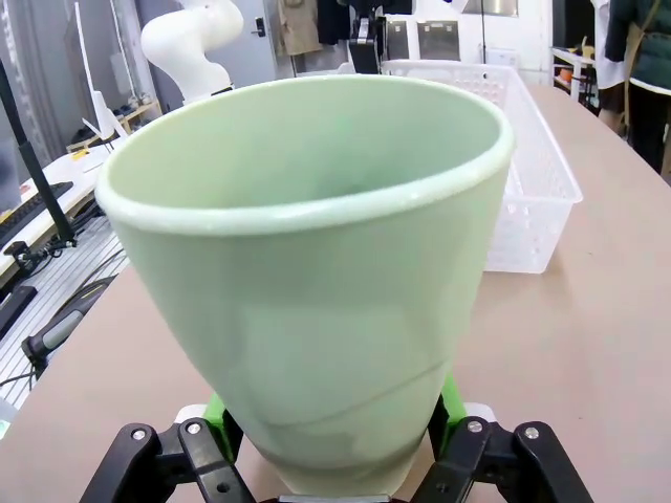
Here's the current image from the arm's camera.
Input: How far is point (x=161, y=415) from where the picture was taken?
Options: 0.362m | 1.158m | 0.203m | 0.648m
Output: 0.203m
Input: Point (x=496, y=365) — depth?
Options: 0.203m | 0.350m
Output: 0.203m
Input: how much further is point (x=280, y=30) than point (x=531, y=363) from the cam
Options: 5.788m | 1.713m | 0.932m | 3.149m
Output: 3.149m
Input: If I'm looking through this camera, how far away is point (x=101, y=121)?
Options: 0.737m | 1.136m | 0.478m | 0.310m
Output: 0.737m
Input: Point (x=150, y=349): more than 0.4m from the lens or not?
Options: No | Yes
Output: No
